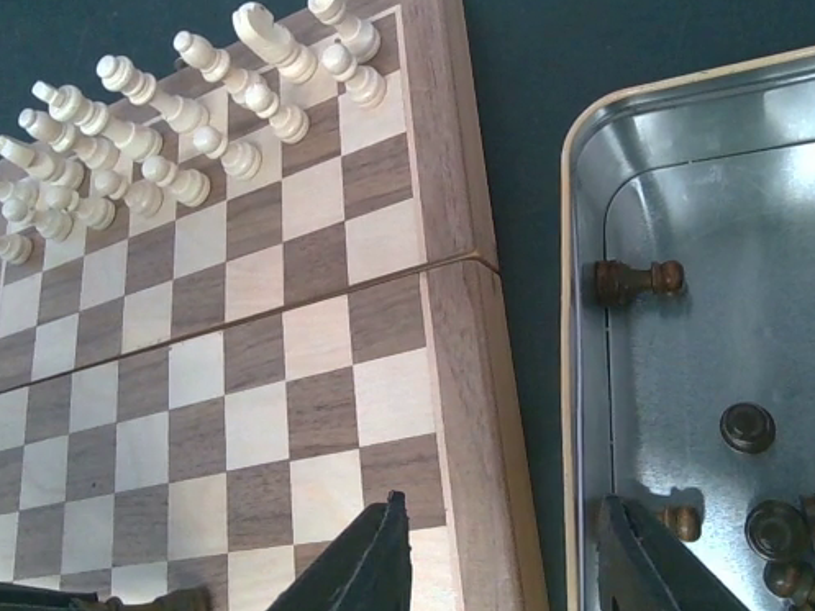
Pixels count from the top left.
Q1. How far to go forward till I'm level with the chessboard at column 217, row 377? A rough figure will do.
A1. about 6 inches

Q2. Relative to the TCP, is the chessboard at column 217, row 377 off to the right? (yes/no)
A2. no

Q3. How far ahead of the fingertips, in the direction they point, is the pale chessmen at column 358, row 35? A rough figure will do.
A3. about 8 inches

Q4. How far apart sideways are the gripper tips and the pale chessmen at column 358, row 35, and in what direction? A rough figure will do.
A4. 2 inches to the left

